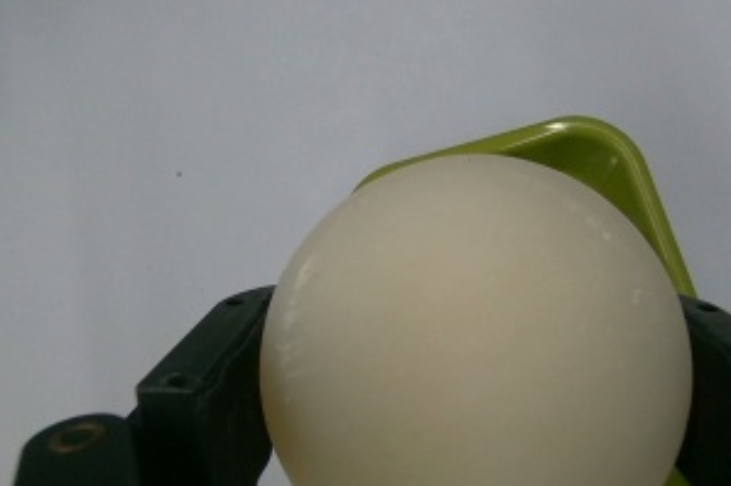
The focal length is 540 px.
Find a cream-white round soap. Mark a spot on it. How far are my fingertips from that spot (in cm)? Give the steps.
Where the fingertips would meet: pixel (450, 310), depth ≈ 11.2 cm
Cream-white round soap: pixel (477, 359), depth ≈ 7.2 cm
Ahead = object depth - fingertip depth = 7.2 - 11.2 = -4.0 cm
Right of the fingertips ≈ 0.0 cm
Down from the fingertips ≈ 0.4 cm
Straight-line distance = √(ahead² + right² + down²) = √((-4.0)² + 0.0² + 0.4²) = 4.0 cm
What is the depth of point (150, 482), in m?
0.063
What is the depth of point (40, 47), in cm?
21.7
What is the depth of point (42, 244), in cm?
20.1
